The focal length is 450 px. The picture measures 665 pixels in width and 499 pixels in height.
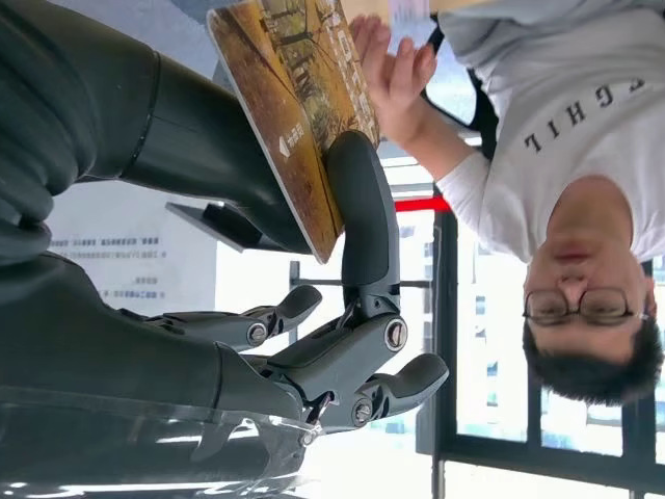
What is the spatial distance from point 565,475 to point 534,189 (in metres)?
2.817

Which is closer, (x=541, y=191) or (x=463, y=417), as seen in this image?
(x=541, y=191)

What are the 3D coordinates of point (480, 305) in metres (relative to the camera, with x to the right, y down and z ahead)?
(1.110, 0.416, 3.269)

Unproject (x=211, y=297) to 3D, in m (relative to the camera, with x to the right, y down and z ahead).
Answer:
(-0.778, 0.315, 2.956)

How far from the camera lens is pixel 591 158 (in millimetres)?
716

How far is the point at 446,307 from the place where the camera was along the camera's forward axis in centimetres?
330.1

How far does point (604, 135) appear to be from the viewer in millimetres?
714

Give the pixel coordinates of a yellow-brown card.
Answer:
(296,103)

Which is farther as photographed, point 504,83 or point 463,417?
point 463,417

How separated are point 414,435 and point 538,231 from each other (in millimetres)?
3064

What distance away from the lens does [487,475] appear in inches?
124.35

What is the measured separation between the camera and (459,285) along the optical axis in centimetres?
335.6

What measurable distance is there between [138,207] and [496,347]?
283.8 centimetres

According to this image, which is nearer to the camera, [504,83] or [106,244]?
[504,83]

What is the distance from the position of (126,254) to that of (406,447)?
258.4cm

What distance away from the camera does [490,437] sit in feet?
10.140

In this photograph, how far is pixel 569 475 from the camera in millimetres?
2774

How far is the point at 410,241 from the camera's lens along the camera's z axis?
3552 mm
